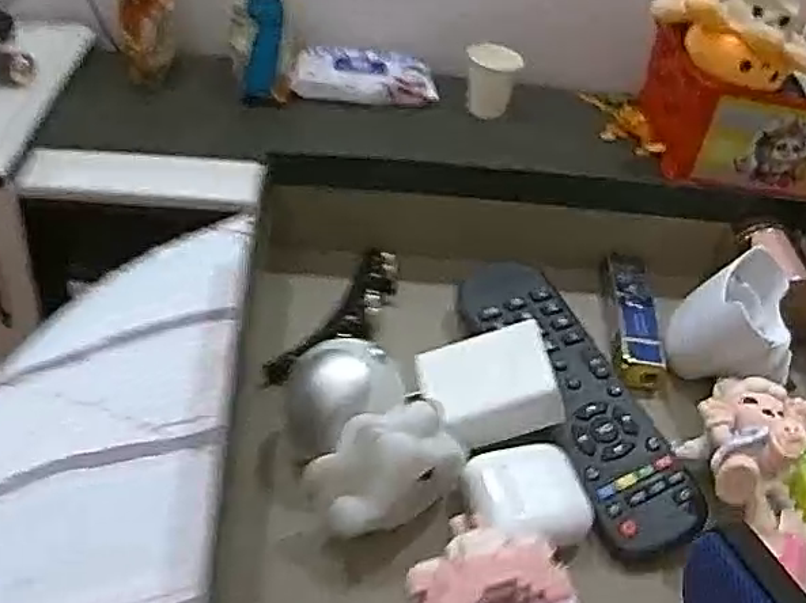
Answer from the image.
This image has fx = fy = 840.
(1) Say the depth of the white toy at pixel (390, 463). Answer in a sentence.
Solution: Looking through the camera, the white toy at pixel (390, 463) is about 263 millimetres away.
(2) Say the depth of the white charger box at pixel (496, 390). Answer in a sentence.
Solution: Looking through the camera, the white charger box at pixel (496, 390) is about 300 millimetres away.
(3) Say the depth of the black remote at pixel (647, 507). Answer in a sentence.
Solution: Looking through the camera, the black remote at pixel (647, 507) is about 288 millimetres away.
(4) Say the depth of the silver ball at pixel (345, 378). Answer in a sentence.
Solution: Looking through the camera, the silver ball at pixel (345, 378) is about 283 millimetres away.
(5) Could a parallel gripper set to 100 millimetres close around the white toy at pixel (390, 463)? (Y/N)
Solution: Y
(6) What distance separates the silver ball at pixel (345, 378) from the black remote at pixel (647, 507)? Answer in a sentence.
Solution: Going straight from the silver ball at pixel (345, 378) to the black remote at pixel (647, 507) covers 124 millimetres.
